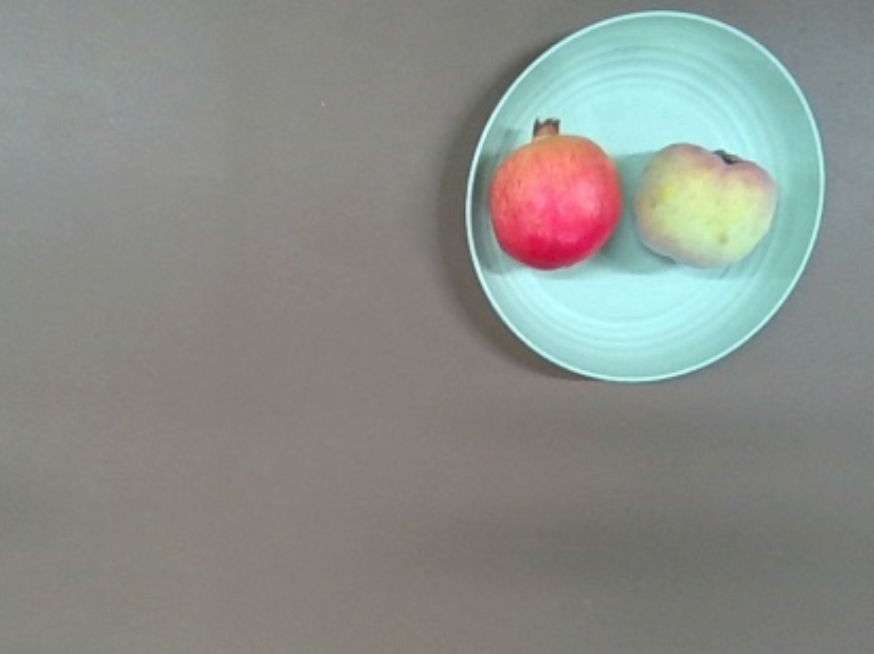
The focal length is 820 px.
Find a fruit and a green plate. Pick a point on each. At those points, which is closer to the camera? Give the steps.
Fruit: pixel (553, 191), depth ≈ 45.8 cm
Green plate: pixel (638, 81), depth ≈ 51.0 cm
Compare the depths: 45.8 < 51.0
Closer: fruit
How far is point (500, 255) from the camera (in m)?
0.529
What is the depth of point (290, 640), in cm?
60.2
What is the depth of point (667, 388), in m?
0.560
